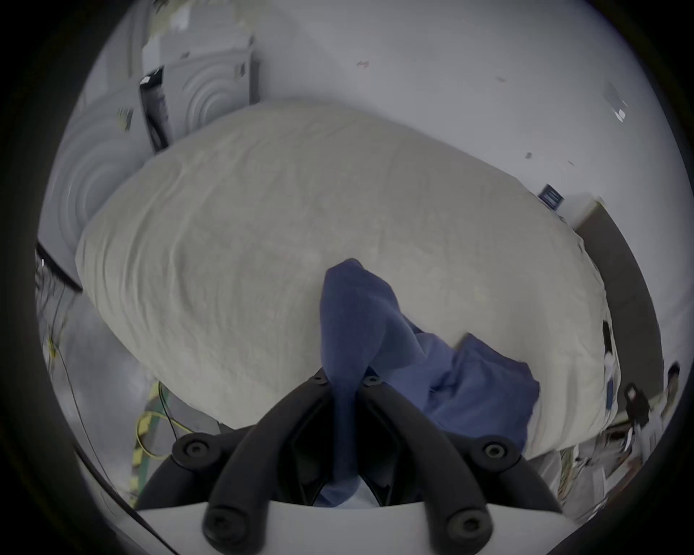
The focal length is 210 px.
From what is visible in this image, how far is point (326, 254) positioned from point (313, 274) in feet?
0.133

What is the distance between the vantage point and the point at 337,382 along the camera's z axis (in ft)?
0.300

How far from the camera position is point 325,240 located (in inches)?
12.87

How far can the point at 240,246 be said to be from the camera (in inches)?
11.65

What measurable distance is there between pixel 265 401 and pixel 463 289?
0.353 metres

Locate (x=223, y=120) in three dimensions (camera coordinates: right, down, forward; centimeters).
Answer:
(-52.0, -66.0, 58.1)

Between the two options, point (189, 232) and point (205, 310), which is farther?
point (189, 232)

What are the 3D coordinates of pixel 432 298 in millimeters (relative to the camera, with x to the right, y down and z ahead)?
(135, 33, 309)

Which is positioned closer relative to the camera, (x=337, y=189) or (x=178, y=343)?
(x=178, y=343)

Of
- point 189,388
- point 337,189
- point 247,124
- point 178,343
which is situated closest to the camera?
point 189,388

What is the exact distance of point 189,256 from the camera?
0.891 ft

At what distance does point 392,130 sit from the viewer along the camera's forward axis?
0.708 metres

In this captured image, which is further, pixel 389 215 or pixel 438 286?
pixel 389 215

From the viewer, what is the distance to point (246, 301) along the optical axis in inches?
10.06

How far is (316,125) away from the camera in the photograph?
0.603 metres

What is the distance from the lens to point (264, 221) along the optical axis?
0.328 metres

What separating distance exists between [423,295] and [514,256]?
0.336 metres

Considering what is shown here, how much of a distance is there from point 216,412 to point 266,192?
1.257ft

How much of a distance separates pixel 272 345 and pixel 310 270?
120 mm

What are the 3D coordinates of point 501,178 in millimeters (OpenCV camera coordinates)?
(738, -480, 725)

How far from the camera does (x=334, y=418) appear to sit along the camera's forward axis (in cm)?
8.0

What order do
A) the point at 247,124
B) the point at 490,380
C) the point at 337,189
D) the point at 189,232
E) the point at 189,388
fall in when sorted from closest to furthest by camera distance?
the point at 189,388 → the point at 490,380 → the point at 189,232 → the point at 337,189 → the point at 247,124

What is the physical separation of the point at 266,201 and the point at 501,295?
0.501m
